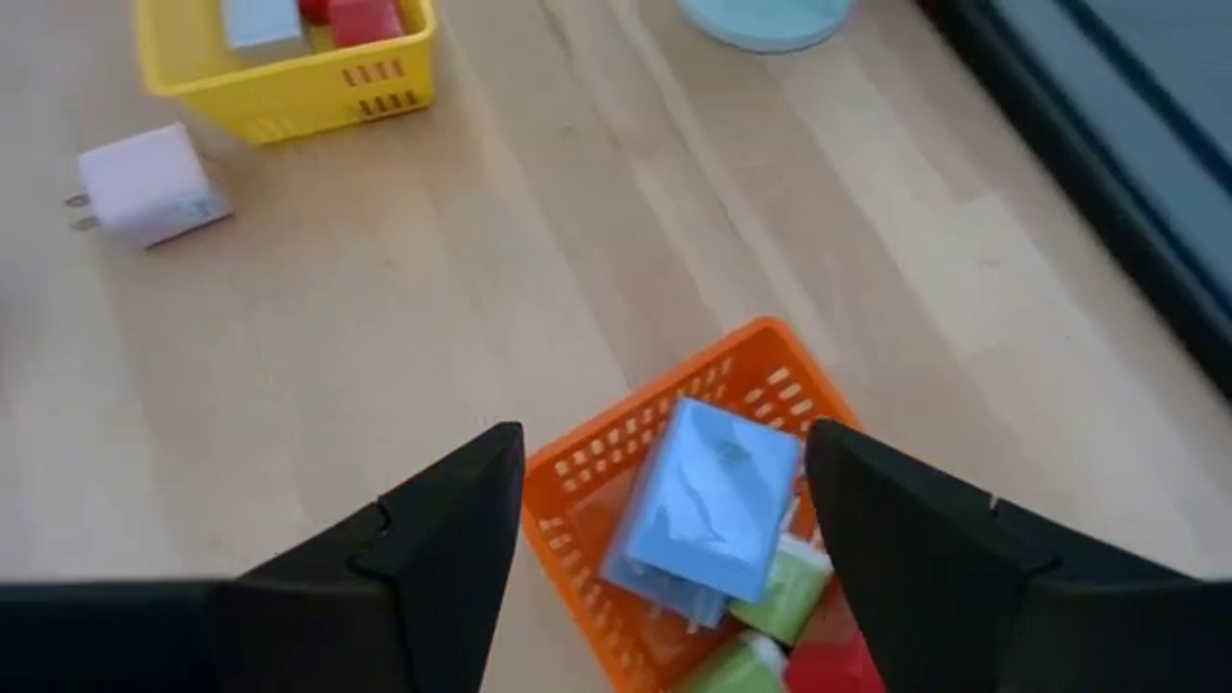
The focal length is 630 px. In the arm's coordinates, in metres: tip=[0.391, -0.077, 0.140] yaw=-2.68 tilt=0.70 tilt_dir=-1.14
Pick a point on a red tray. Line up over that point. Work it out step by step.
Red tray: pixel (599, 472)
Spot straight below the gripper: (639, 499)
Error right in the picture ≈ -0.013 m
Error up in the picture ≈ 0.014 m
Picture right, in the arm's axes = (cos(yaw), sin(yaw)) = (cos(-2.68), sin(-2.68)) = (-0.895, -0.445)
Picture up, in the arm's axes = (-sin(yaw), cos(yaw)) = (0.445, -0.895)
Move = error right × picture right + error up × picture up = -0.013 × (-0.895, -0.445) + 0.014 × (0.445, -0.895) = (0.018, -0.007) m
Target = tip + move = (0.391, -0.077) + (0.018, -0.007) = (0.409, -0.084) m
Length of the move = √(0.018² + (-0.007)²) = 0.019 m
Lined up already (within 0.02 m)? 0.019 < 0.02, so yes
